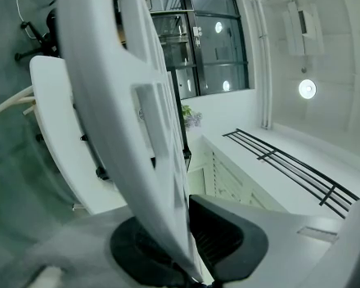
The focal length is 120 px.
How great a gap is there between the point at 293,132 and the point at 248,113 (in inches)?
56.29

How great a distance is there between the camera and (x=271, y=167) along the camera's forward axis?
6.692 feet

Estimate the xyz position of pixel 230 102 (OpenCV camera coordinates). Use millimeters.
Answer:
(1431, -1162, 3233)

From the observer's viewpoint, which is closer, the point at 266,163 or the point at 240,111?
the point at 266,163

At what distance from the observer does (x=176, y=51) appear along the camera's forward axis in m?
2.56

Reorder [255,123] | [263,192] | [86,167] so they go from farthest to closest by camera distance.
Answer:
[255,123] → [263,192] → [86,167]

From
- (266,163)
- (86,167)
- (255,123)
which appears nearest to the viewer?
(86,167)

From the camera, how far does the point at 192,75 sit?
115.35 inches

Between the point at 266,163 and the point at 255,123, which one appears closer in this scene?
the point at 266,163

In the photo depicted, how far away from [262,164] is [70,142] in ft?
8.29

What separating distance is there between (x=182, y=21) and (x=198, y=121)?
10.868ft

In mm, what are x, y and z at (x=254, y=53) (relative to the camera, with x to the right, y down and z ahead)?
(2112, -2535, 2652)

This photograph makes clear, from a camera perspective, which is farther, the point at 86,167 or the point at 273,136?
the point at 273,136

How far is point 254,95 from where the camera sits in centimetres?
325.3

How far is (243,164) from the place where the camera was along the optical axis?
7.051ft

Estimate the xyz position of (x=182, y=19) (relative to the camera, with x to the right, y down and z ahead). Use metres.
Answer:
(0.059, -3.059, 2.183)

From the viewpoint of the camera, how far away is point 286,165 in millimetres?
1955

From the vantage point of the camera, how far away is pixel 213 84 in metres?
3.13

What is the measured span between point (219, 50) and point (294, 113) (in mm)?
2727

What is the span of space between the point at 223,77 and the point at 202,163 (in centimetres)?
265.6

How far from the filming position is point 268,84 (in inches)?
112.85

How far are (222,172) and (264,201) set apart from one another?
1.47 m

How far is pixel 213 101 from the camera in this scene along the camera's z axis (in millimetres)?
3138
